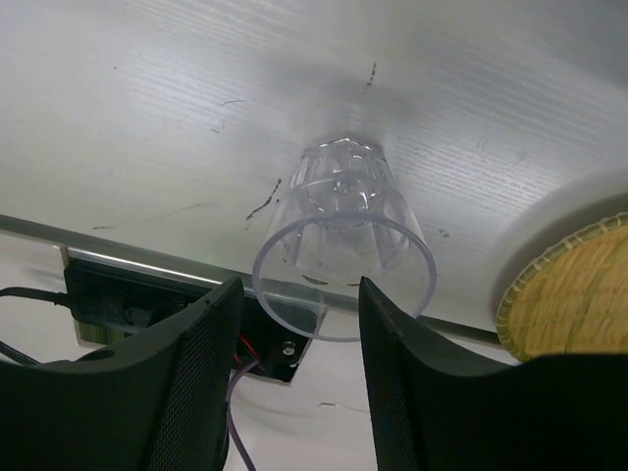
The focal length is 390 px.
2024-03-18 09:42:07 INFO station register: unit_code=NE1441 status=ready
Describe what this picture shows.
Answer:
Two dark gripper fingers are positioned over clear plastic cups on a pale, scuffed surface, with a woven item at the right and a dark device with wires at the lower left.
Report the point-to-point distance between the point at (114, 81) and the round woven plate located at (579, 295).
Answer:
about 34.6 cm
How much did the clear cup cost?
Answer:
The photo can't show that.
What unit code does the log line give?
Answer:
The log line gives the unit code NE1441.
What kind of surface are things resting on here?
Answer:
They are on a pale, smooth surface with dark scuff marks.
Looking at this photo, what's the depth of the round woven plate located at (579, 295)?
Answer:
about 28.9 cm
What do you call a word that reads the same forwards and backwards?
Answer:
A word like that is called a palindrome.
